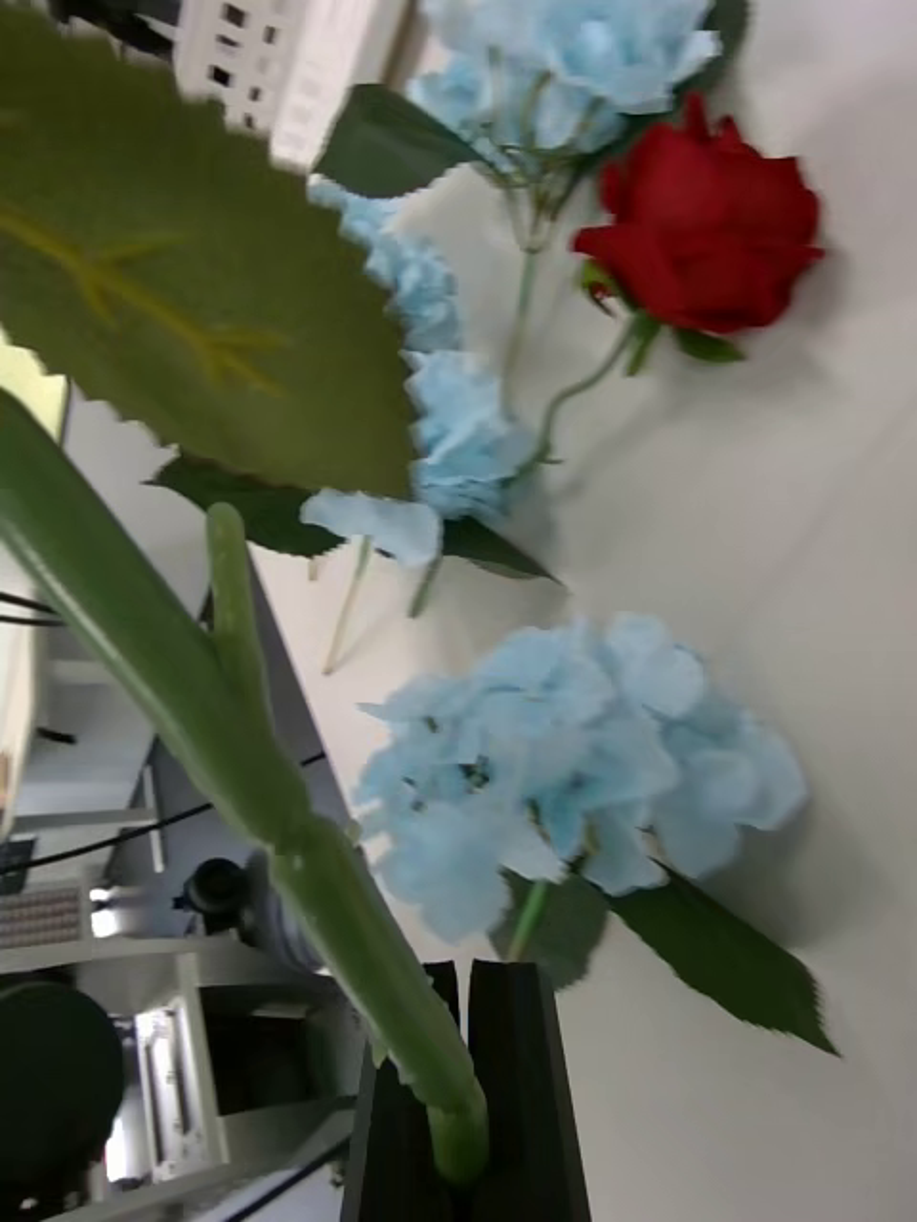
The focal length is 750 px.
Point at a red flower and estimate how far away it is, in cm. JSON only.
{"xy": [696, 226], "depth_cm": 25.0}
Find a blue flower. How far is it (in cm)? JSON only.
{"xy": [409, 531], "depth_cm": 35.2}
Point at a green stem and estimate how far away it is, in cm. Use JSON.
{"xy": [342, 621], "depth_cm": 56.2}
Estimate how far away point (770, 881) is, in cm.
27.0
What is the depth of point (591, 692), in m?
0.257
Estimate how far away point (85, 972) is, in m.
0.501
